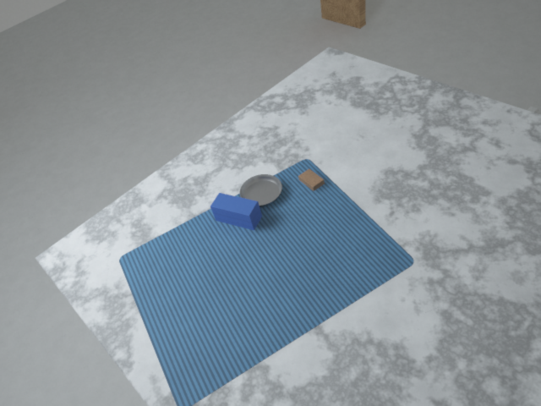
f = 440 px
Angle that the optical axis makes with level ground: 47 deg
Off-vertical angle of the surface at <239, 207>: 90 deg
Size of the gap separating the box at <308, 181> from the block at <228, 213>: 127mm
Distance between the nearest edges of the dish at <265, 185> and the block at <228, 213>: 11mm
